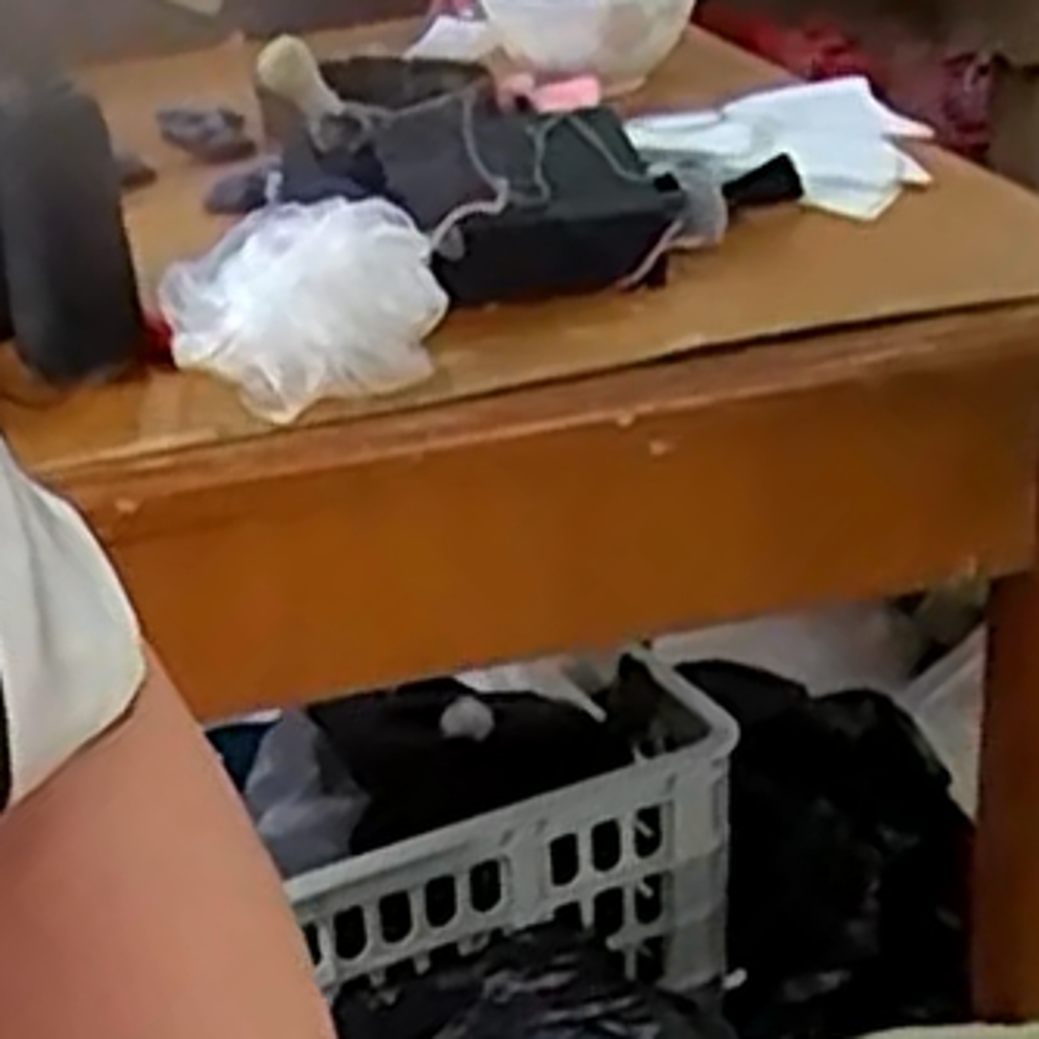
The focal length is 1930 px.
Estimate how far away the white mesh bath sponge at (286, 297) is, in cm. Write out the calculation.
Edges: (157, 298), (449, 300)
Real size ~ 10.5 cm
Apparent size = sqrt((449 - 157)**2 + (300 - 298)**2) = 292 px
Depth = focal length * real size / apparent size = 1930 * 10.5 / 292 = 69.4 cm
